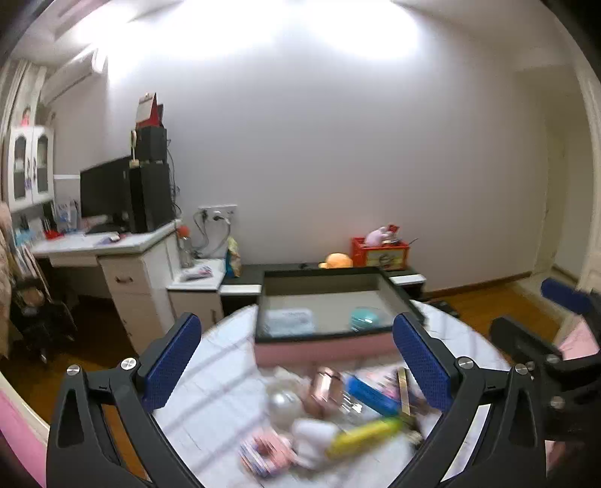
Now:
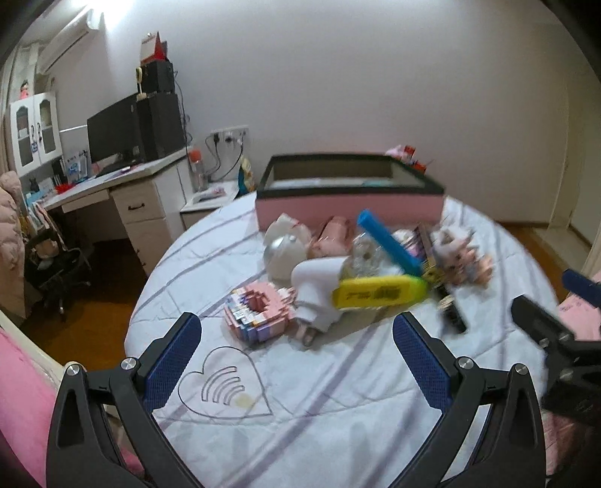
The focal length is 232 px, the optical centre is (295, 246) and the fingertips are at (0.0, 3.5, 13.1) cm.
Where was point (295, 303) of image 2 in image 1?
[295, 450]
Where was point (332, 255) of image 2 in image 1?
[324, 410]
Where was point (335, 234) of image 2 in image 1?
[327, 390]
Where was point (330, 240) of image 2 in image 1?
[322, 394]
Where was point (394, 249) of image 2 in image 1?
[374, 403]
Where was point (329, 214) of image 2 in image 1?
[320, 355]
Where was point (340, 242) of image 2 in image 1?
[330, 396]
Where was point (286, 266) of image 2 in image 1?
[286, 418]
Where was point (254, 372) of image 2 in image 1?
out of view
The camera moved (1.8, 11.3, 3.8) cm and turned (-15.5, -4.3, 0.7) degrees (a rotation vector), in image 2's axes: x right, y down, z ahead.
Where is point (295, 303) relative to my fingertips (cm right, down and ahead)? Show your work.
Match in image 1: (295, 450)
Lens distortion: too large to triangulate
Estimated depth ≈ 17.6 cm
Right of the camera = (x - centre x) × depth / focal length = (295 - 295) × 17.6 / 232 = 0.0 cm
Down from the camera = (y - centre y) × depth / focal length = (303 - 246) × 17.6 / 232 = 4.3 cm
Offset = (right, down, depth) - fingertips = (0.0, 4.3, 17.6) - (0.0, 3.5, 13.1) = (0.0, 0.8, 4.5) cm
Would the fingertips close on that exact spot? no
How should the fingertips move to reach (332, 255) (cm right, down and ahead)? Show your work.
Match in image 1: (324, 410)
Lens distortion: too large to triangulate
Estimated depth ≈ 22.5 cm
Right of the camera = (x - centre x) × depth / focal length = (332 - 295) × 22.5 / 232 = 3.6 cm
Down from the camera = (y - centre y) × depth / focal length = (255 - 246) × 22.5 / 232 = 0.9 cm
Offset = (right, down, depth) - fingertips = (3.6, 0.9, 22.5) - (0.0, 3.5, 13.1) = (3.6, -2.6, 9.4) cm
Would the fingertips close on that exact spot? no
